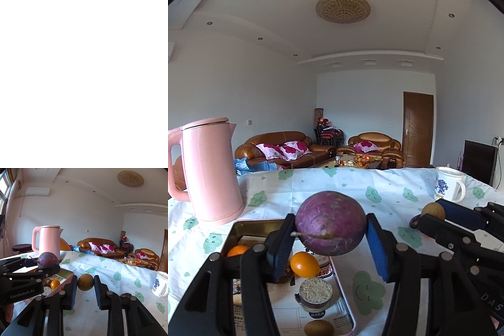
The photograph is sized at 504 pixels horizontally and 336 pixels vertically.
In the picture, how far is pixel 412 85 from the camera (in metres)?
3.598

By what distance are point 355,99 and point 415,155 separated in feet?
7.547

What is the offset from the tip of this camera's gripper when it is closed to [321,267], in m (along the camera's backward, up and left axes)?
(-0.063, -0.098, 0.014)

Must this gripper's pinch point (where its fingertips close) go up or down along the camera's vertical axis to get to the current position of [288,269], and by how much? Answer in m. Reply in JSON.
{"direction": "down", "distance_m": 0.089}

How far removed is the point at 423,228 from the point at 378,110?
444.0 centimetres

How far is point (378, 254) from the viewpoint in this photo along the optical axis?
0.078 metres

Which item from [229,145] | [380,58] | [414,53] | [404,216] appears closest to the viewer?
[229,145]

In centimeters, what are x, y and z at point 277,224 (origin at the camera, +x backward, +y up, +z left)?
(-24.2, -9.5, 9.9)

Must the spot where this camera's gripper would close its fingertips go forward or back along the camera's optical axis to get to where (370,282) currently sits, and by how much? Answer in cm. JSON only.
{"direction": "forward", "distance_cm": 3.9}

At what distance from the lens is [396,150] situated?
3529 mm

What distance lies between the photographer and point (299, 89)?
3792mm

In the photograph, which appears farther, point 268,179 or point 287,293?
point 268,179

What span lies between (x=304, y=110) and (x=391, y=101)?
240.2 cm

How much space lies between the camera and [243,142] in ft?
8.110

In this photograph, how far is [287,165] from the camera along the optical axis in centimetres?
225.1

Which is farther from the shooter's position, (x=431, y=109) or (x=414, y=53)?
(x=431, y=109)

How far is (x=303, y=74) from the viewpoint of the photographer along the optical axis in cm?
382.1

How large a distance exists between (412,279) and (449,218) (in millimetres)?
101

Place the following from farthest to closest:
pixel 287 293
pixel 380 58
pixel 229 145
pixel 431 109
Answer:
pixel 431 109 > pixel 380 58 > pixel 229 145 > pixel 287 293

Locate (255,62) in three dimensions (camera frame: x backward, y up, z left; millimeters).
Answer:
(-2325, 2127, 1556)

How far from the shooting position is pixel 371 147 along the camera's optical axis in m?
3.523

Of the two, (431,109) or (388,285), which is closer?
(388,285)

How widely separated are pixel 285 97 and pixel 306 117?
100.6 centimetres

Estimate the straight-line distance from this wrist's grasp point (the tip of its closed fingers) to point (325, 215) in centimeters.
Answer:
3.8

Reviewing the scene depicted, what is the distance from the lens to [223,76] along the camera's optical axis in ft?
5.878

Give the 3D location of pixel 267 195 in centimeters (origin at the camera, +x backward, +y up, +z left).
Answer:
(-39.6, -7.3, 18.7)

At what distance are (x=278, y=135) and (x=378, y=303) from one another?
10.654 ft
